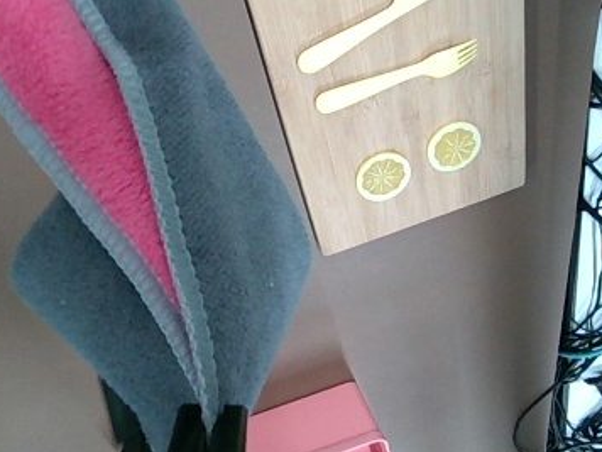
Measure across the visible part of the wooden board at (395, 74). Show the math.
Real size ≈ 24.8 cm
Opposite edges: (279, 113), (523, 32)
Apparent size = √((523 − 279)² + (113 − 32)²) = 257 px
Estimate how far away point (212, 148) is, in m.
0.18
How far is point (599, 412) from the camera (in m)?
1.16
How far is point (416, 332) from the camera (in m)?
0.88
